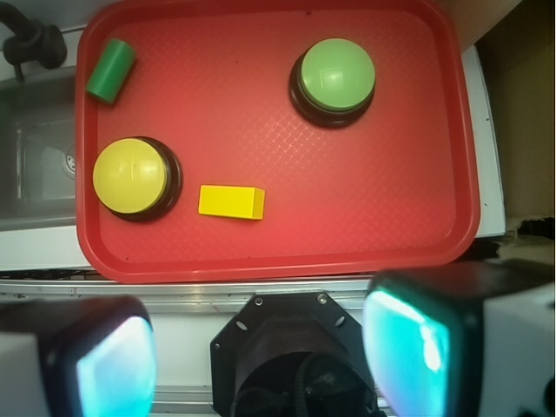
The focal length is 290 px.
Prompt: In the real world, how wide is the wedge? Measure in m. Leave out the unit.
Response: 0.030

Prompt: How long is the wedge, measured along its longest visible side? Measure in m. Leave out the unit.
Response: 0.065

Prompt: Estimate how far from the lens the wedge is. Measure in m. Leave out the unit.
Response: 0.278

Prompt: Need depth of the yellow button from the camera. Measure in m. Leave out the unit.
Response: 0.264

